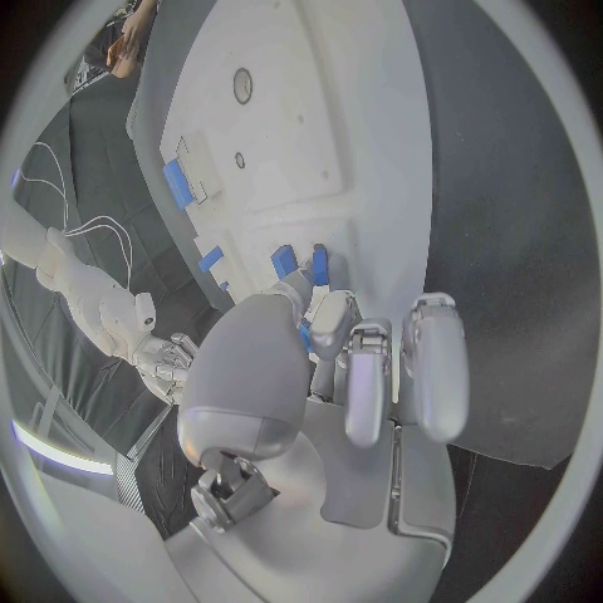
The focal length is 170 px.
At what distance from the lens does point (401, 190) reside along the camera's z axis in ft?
0.25

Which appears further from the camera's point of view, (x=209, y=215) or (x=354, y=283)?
(x=209, y=215)

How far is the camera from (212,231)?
245 mm

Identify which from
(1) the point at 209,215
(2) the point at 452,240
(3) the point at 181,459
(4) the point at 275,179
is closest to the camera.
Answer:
(2) the point at 452,240

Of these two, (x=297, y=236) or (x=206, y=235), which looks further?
(x=206, y=235)

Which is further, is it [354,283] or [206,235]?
[206,235]

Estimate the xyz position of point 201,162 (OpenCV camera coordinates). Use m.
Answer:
(-0.115, -0.125, 0.144)

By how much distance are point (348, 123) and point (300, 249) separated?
8.8 cm

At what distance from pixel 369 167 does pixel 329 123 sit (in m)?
0.03

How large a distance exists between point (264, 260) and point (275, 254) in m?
0.05

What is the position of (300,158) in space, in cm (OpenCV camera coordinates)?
(-0.2, -7.5, 9.6)

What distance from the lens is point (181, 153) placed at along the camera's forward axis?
146 millimetres

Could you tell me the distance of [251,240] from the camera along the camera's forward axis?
187 millimetres

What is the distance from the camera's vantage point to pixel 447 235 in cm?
7.8

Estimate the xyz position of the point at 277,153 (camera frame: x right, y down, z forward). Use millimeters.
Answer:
(-20, -85, 102)

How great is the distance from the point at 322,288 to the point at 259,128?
0.12m

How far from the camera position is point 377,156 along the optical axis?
0.07 meters

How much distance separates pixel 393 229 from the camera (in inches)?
3.64

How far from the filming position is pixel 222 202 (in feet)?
0.61

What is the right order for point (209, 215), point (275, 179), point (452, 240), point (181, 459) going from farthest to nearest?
point (181, 459), point (209, 215), point (275, 179), point (452, 240)

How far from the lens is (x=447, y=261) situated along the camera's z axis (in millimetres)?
86

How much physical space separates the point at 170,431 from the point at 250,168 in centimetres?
130.5

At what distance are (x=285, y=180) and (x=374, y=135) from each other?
0.07 m
